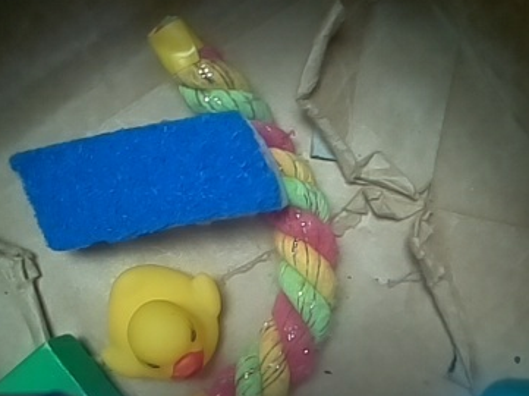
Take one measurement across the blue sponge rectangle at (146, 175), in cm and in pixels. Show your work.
Physical size ≈ 2.6 cm
Edges: (137, 128), (157, 230)
Size in pixels = √((157 − 137)² + (230 − 128)²) = 104 px
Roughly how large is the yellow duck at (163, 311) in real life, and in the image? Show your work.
Physical size ≈ 3.0 cm
Edges: (156, 378), (169, 268)
Size in pixels = √((169 − 156)² + (378 − 268)²) = 111 px
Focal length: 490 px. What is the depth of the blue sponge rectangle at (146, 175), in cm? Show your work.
Depth = focal length × physical size / size in pixels = 490 × 2.6 / 104 = 12.2 cm
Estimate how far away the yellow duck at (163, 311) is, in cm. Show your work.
Depth = focal length × physical size / size in pixels = 490 × 3.0 / 111 = 13.2 cm
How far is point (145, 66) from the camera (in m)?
0.15
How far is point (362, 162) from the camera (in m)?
0.15
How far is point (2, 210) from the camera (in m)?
0.15
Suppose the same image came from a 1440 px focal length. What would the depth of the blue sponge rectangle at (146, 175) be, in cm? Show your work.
Depth = focal length × physical size / size in pixels = 1440 × 2.6 / 104 = 36.0 cm
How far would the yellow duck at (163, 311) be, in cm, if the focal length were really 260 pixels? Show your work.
Depth = focal length × physical size / size in pixels = 260 × 3.0 / 111 = 7.0 cm
